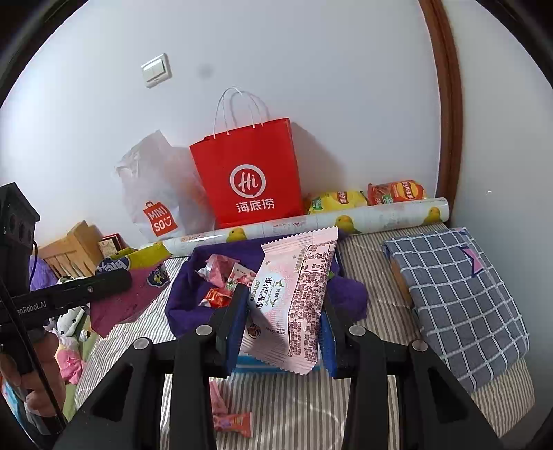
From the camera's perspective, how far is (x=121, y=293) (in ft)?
0.416

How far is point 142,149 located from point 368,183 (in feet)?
1.993

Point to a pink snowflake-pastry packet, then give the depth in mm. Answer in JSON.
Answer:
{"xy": [297, 294], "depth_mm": 99}

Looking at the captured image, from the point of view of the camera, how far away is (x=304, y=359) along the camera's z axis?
8.3 centimetres

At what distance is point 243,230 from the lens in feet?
1.605

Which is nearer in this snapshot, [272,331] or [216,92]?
[272,331]

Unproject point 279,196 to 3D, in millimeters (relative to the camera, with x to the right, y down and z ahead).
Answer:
(-3, -92, 490)

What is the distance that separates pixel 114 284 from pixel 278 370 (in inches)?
9.28

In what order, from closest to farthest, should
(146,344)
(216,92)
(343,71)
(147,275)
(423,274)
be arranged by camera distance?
(146,344) < (147,275) < (423,274) < (343,71) < (216,92)

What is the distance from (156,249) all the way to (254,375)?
0.229 m

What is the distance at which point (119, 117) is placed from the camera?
1.482ft

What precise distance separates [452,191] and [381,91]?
1.230 feet

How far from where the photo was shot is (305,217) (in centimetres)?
47.8

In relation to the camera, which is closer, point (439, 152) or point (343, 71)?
point (343, 71)

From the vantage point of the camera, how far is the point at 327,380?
242mm

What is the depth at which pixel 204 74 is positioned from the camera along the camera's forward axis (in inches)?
15.95

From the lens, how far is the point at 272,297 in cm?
10.5

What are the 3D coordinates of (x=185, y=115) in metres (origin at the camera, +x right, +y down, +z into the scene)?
(-0.262, -0.329, 0.472)
